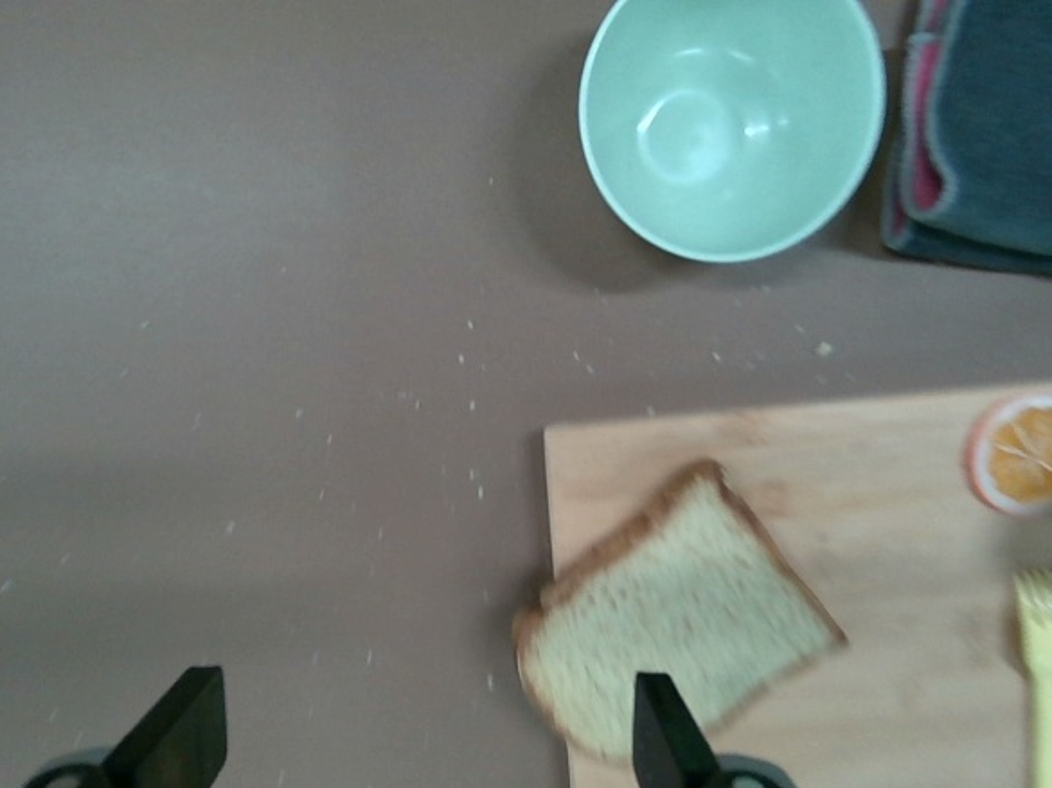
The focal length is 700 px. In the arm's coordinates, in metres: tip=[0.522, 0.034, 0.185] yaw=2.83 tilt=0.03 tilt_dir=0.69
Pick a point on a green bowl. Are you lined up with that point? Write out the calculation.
Green bowl: at (734, 112)
Spot straight below the gripper: (461, 498)
Offset right in the picture ≈ 0.126 m
Offset up in the picture ≈ 0.180 m
Picture right, in the arm's axes = (cos(yaw), sin(yaw)) = (cos(2.83), sin(2.83)) = (-0.952, 0.307)
Picture up, in the arm's axes = (-sin(yaw), cos(yaw)) = (-0.307, -0.952)
Move = offset right × picture right + offset up × picture up = 0.126 × (-0.952, 0.307) + 0.180 × (-0.307, -0.952) = (-0.175, -0.133) m
Goal = tip + move = (0.522, 0.034) + (-0.175, -0.133) = (0.347, -0.099) m
Length of the move = √((-0.175)² + (-0.133)²) = 0.220 m
Lined up (within 0.02 m)? 0.220 ≥ 0.02, so no
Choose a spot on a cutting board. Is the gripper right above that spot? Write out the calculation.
Cutting board: at (914, 711)
Spot straight below the gripper: (461, 498)
Offset right in the picture ≈ 0.236 m
Offset up in the picture ≈ -0.115 m
Picture right, in the arm's axes = (cos(yaw), sin(yaw)) = (cos(2.83), sin(2.83)) = (-0.952, 0.307)
Picture up, in the arm's axes = (-sin(yaw), cos(yaw)) = (-0.307, -0.952)
Move = offset right × picture right + offset up × picture up = 0.236 × (-0.952, 0.307) + (-0.115) × (-0.307, -0.952) = (-0.189, 0.182) m
Goal = tip + move = (0.522, 0.034) + (-0.189, 0.182) = (0.333, 0.216) m
Length of the move = √((-0.189)² + 0.182²) = 0.262 m
Lined up (within 0.02 m)? 0.262 ≥ 0.02, so no
